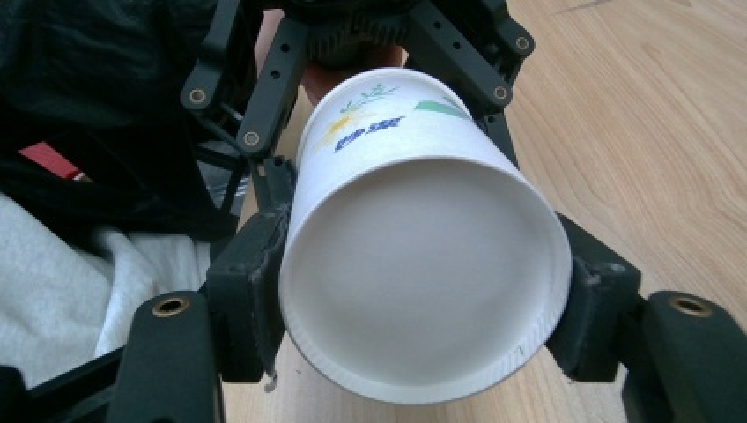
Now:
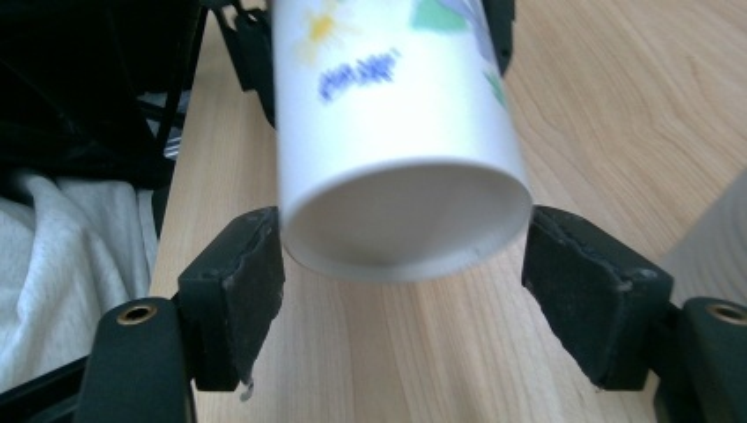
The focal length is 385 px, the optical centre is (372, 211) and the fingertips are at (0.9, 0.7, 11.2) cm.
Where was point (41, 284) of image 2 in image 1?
[119, 333]
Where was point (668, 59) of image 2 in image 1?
[726, 131]
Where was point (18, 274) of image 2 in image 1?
[93, 316]
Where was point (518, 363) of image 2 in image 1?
out of view
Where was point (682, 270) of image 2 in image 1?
out of view
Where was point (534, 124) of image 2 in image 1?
[583, 198]
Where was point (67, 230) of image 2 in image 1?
[141, 283]
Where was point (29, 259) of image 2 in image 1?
[105, 307]
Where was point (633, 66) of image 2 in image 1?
[687, 138]
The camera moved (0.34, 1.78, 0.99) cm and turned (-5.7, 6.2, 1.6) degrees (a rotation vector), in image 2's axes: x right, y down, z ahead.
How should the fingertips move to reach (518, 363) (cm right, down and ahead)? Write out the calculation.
Match in image 1: out of view, so can't triangulate
Depth by eye ~ 16.3 cm
Right of the camera = (x - centre x) * depth / focal length = (518 - 372) * 16.3 / 385 = 6.2 cm
Down from the camera = (y - centre y) * depth / focal length = (363 - 211) * 16.3 / 385 = 6.4 cm
From the fingertips = (right, down, depth) - fingertips = (6.2, 6.4, 16.3) - (0.9, 0.7, 11.2) = (5.3, 5.7, 5.1) cm
Is that point where the fingertips would close? no
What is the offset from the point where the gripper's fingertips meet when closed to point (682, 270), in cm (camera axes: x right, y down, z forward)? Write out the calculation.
Match in image 1: out of view, so can't triangulate
Depth by eye ~ 13.0 cm
Right of the camera = (x - centre x) * depth / focal length = (682 - 372) * 13.0 / 385 = 10.5 cm
Down from the camera = (y - centre y) * depth / focal length = (270 - 211) * 13.0 / 385 = 2.0 cm
From the fingertips = (right, down, depth) - fingertips = (10.5, 2.0, 13.0) - (0.9, 0.7, 11.2) = (9.6, 1.3, 1.8) cm
Is that point where the fingertips would close? no
